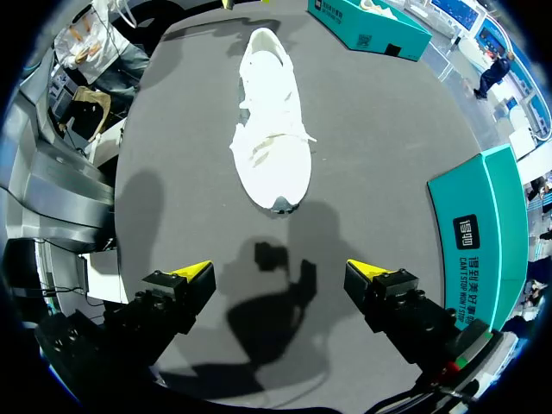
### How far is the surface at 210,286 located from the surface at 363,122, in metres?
0.338 m

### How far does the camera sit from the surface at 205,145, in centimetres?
28.6 cm

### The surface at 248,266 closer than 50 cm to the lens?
yep

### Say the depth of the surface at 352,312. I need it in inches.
8.7 in

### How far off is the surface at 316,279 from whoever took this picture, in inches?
9.3 in

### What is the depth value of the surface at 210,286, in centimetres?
9.7 cm

